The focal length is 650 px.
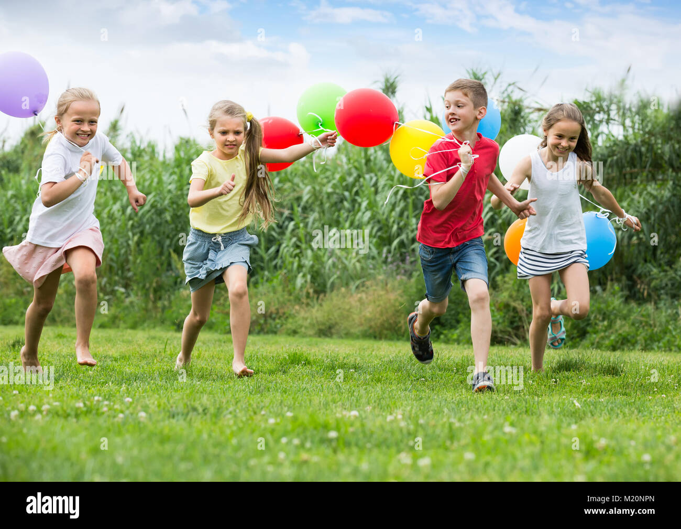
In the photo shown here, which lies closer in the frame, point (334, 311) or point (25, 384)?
point (25, 384)

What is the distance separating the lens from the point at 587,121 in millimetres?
9172

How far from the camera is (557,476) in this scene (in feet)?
7.45

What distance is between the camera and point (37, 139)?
15.5 m

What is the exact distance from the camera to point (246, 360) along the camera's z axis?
18.1ft

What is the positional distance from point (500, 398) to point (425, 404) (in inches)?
20.8

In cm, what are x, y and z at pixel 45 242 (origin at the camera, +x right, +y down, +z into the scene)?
(-203, -15, 450)

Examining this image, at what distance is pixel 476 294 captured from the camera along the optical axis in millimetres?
4336

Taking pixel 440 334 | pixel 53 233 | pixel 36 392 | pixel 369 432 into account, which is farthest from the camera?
pixel 440 334

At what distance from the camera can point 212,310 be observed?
9.22 metres

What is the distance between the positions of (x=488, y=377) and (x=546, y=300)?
0.95 metres

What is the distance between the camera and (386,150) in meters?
10.7

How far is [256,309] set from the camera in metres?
9.23

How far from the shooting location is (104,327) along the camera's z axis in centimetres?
977

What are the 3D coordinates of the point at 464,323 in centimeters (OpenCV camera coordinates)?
(155, 74, 815)

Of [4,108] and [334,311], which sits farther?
[334,311]

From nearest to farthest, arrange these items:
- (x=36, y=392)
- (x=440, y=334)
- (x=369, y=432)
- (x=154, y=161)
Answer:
(x=369, y=432), (x=36, y=392), (x=440, y=334), (x=154, y=161)

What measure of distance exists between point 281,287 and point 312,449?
6.95 meters

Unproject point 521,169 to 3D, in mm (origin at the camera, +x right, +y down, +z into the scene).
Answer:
(1312, -691, 4730)

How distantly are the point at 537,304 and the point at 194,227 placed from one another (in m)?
2.62

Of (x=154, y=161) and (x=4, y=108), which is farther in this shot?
(x=154, y=161)

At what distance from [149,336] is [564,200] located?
537cm

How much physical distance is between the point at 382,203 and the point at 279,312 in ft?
7.26
